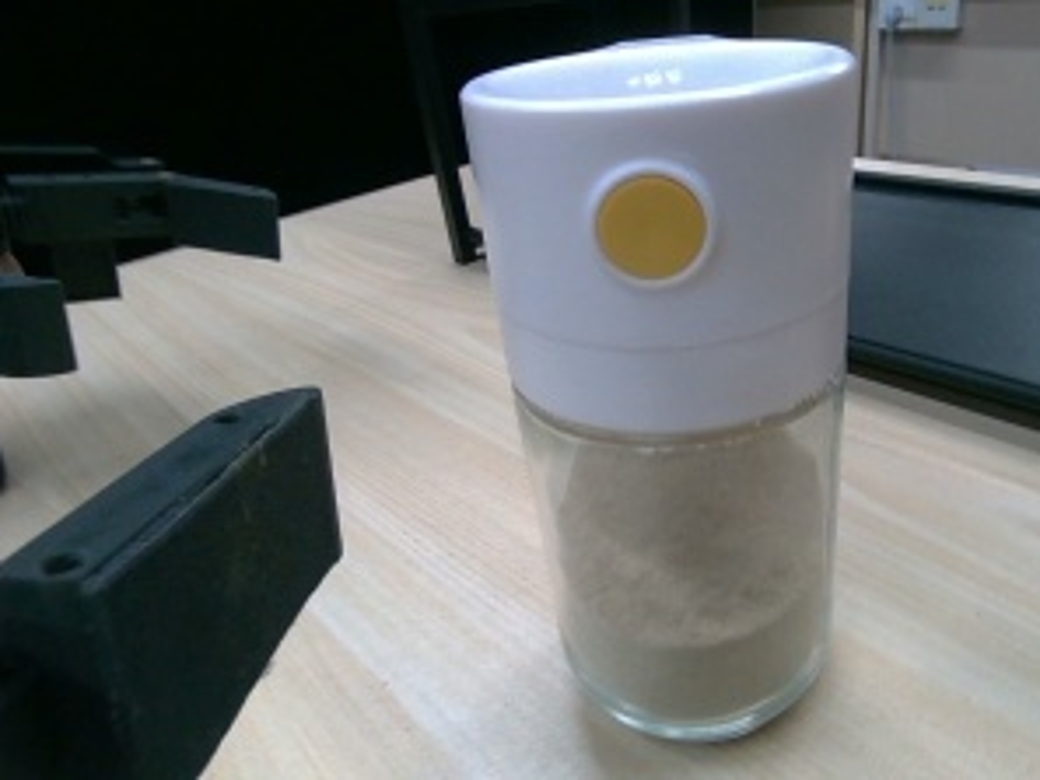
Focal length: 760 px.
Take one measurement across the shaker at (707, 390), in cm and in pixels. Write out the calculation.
Physical size ≈ 5.8 cm
Edges: (512, 390), (842, 390)
Apparent size = 842 - 512 = 330 px
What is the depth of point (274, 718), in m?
0.179
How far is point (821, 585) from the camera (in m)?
0.160
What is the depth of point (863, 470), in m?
0.244
